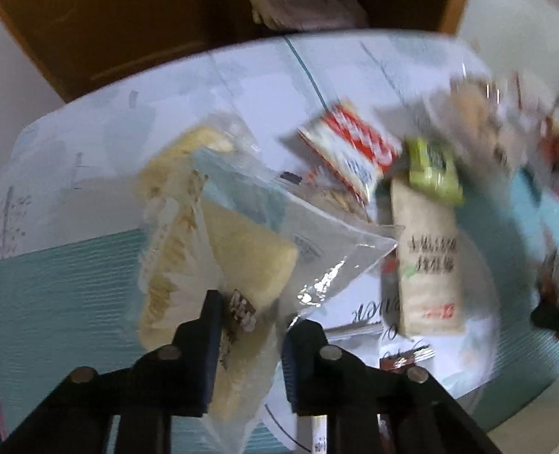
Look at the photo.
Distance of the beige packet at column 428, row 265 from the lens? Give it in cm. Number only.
17.2
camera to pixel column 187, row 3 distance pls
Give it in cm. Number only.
76.7
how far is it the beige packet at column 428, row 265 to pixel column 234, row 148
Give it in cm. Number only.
16.7
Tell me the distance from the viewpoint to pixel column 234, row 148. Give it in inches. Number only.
8.6
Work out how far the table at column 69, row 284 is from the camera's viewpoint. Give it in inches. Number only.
7.2
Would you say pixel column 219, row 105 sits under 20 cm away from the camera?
No
